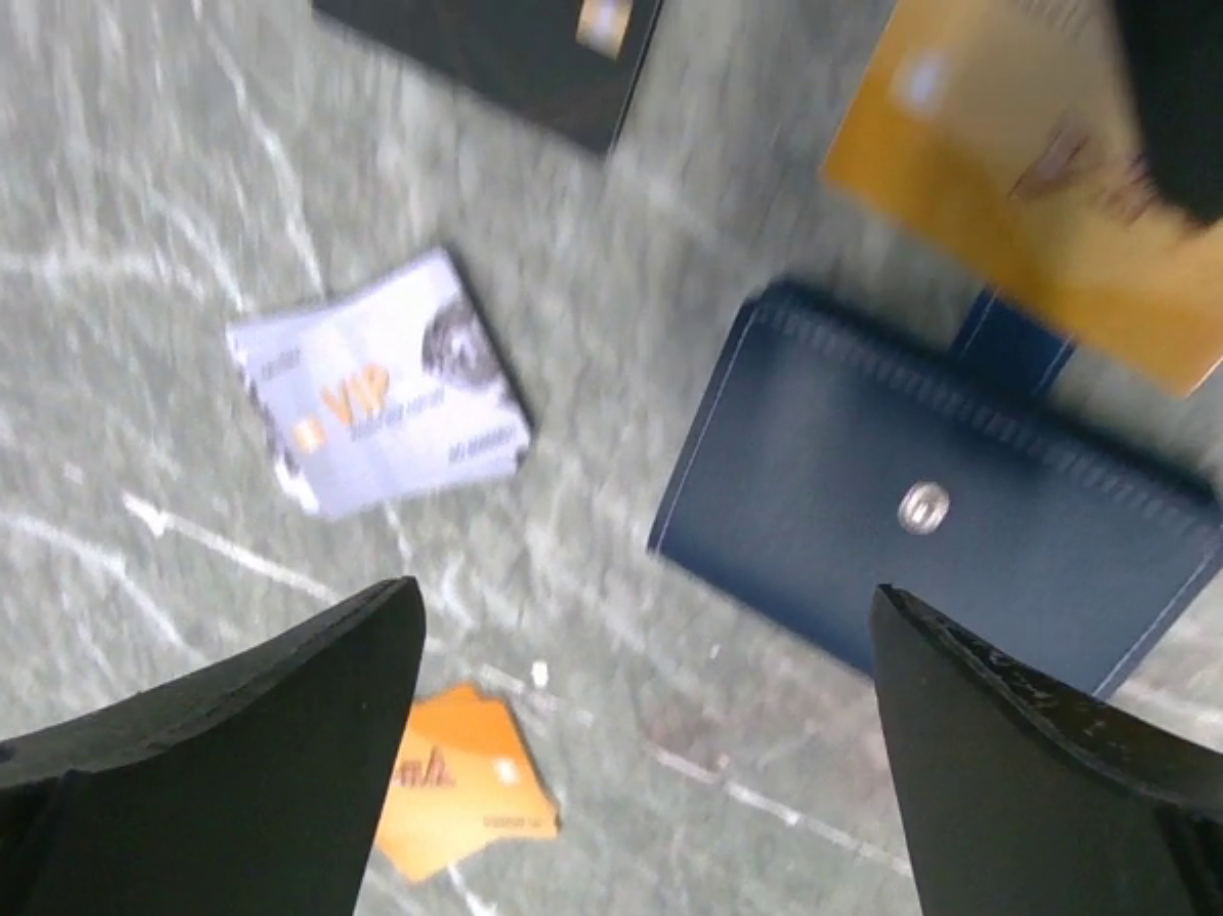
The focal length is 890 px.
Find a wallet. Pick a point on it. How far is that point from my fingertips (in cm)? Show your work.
Where the fingertips would meet: at (643, 601), depth ≈ 14.9 cm
Wallet: at (871, 472), depth ≈ 18.7 cm
Forward = object depth - fingertip depth = 18.7 - 14.9 = 3.8 cm
Right of the fingertips ≈ 4.6 cm
Down from the fingertips ≈ -2.3 cm
Distance = sqrt(forward^2 + right^2 + down^2) = sqrt(3.8^2 + 4.6^2 + (-2.3)^2) = 6.4 cm
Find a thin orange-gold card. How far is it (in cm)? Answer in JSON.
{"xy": [986, 148], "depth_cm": 16.5}
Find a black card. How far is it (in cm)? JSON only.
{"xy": [545, 56], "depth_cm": 19.4}
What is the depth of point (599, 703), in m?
0.27
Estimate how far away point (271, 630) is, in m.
0.32
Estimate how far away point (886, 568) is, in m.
0.19
